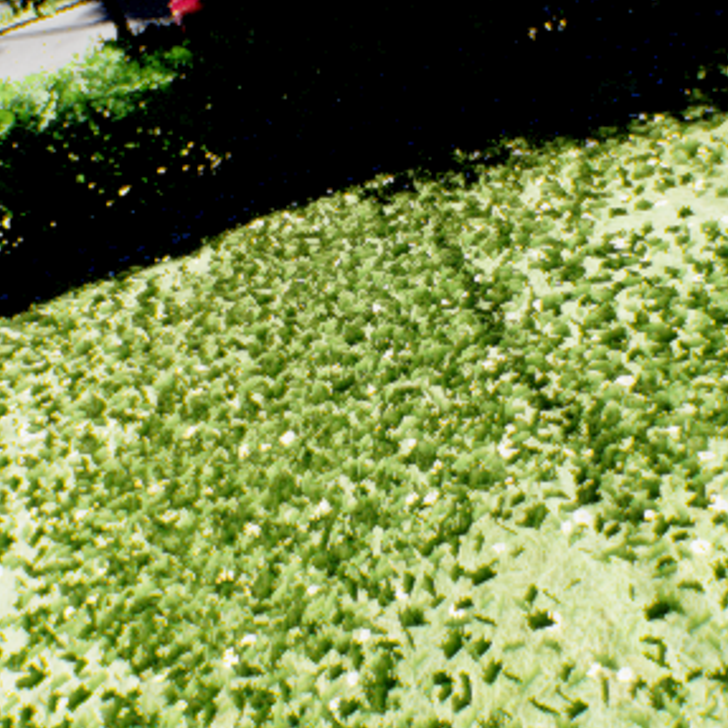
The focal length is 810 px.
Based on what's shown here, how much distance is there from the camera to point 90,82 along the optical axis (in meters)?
7.74

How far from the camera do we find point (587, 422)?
417 cm

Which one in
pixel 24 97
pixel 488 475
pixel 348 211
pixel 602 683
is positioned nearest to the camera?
pixel 602 683

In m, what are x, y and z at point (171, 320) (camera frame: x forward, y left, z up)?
(6.75, 1.59, 0.39)

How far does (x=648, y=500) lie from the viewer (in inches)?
141

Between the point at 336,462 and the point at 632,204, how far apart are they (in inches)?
118

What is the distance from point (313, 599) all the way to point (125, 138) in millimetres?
5768

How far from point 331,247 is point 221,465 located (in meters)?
2.56

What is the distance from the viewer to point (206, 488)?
15.6 ft

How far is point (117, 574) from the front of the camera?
175 inches

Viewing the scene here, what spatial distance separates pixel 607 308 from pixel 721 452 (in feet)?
4.21

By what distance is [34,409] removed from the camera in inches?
238

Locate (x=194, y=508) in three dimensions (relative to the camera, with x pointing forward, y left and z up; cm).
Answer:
(461, 93, -77)

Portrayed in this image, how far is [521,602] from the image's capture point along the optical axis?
3347 millimetres

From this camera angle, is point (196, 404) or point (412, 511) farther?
point (196, 404)

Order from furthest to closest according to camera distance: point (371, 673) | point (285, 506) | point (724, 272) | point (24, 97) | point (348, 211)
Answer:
1. point (24, 97)
2. point (348, 211)
3. point (724, 272)
4. point (285, 506)
5. point (371, 673)

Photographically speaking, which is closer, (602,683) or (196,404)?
(602,683)

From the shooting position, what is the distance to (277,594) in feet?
12.8

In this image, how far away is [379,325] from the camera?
5580mm

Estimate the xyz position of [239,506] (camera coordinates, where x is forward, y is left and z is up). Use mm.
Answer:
(4463, 661, -732)

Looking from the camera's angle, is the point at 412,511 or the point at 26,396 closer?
the point at 412,511

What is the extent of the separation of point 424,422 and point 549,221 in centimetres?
206

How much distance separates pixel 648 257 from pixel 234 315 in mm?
3178
